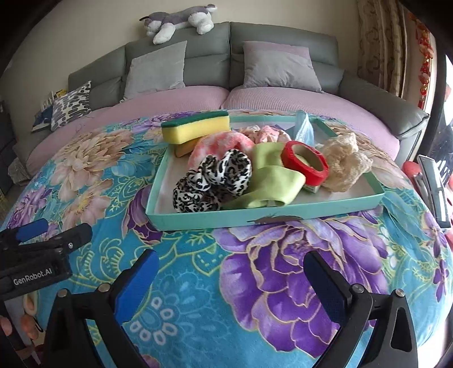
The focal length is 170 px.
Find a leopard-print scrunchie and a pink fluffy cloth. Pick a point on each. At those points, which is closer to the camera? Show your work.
Leopard-print scrunchie: pixel (215, 181), depth ~ 15.7 cm
Pink fluffy cloth: pixel (218, 144), depth ~ 19.8 cm
Compare the depths: 15.7 < 19.8
Closer to the camera: leopard-print scrunchie
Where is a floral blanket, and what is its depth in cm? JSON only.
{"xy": [283, 268], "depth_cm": 14.3}
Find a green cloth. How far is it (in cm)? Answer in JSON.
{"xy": [269, 181], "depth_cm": 15.0}
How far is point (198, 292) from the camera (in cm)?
13.0
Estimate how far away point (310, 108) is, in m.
0.476
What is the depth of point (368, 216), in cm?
17.6
